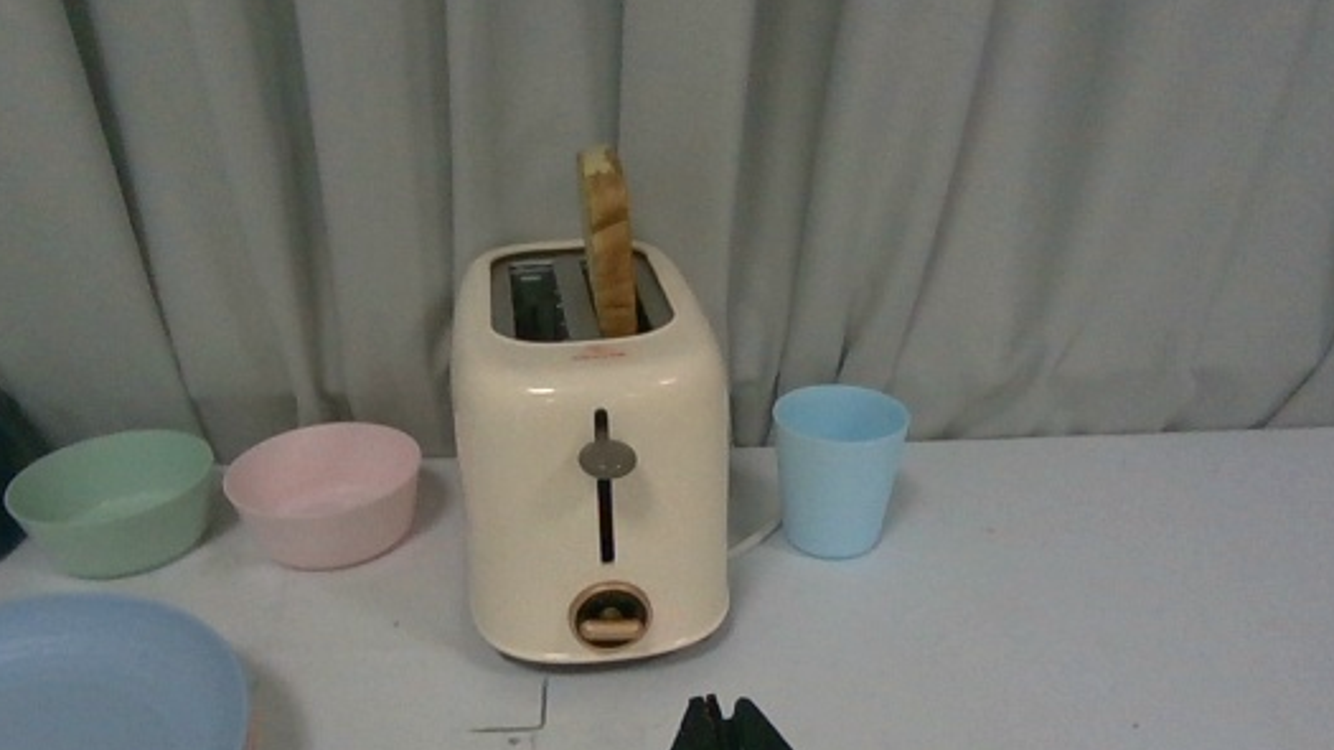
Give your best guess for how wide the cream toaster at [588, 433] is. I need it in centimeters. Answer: 12.7 centimeters
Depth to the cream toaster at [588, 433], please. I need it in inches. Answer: 17.7 inches
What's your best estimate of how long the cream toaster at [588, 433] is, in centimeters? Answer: 19.4 centimeters
